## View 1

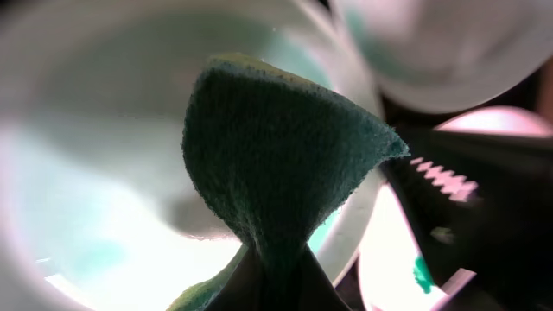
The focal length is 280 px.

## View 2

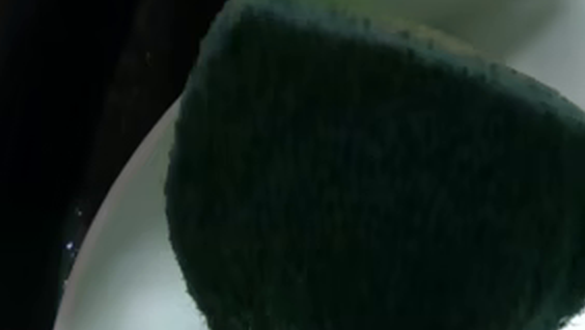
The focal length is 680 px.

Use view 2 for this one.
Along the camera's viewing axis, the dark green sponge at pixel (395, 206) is 8.2 centimeters out.
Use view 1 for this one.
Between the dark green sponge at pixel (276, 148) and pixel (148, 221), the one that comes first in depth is the dark green sponge at pixel (276, 148).
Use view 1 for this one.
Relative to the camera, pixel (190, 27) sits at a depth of 11.5 centimeters.
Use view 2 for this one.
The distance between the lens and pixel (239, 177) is 8.9 centimeters.
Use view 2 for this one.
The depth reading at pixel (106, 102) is 12.3 centimeters.
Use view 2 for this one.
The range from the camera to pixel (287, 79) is 8.6 centimeters.
